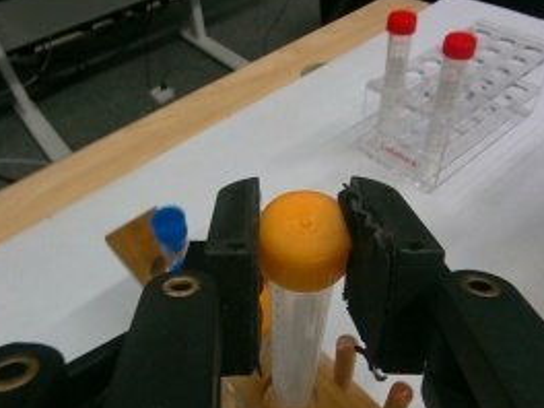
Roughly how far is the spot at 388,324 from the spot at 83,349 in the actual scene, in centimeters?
27.7 cm

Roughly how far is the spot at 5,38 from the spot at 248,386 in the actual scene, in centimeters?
168.0 cm

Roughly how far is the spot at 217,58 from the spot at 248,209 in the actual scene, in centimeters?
179.7 cm

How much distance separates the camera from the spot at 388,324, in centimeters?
7.6 cm

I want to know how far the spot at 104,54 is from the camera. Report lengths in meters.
1.902 m

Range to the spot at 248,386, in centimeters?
18.7 cm

